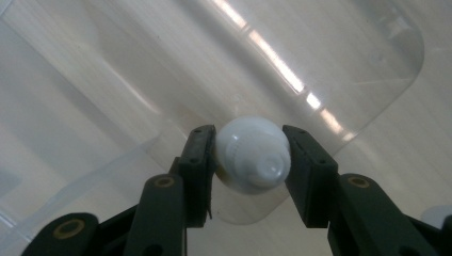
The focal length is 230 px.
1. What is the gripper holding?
A shiny, rounded white object
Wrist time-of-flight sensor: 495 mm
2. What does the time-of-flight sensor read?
495 mm
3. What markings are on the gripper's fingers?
Brownish rings
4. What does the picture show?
A dark two-fingered gripper has a shiny, rounded white object between its fingertips, above a clear plastic container on a pale surface.
5. Compared to 0.6 inches, is the bulb at x=253, y=155 wider?
Yes
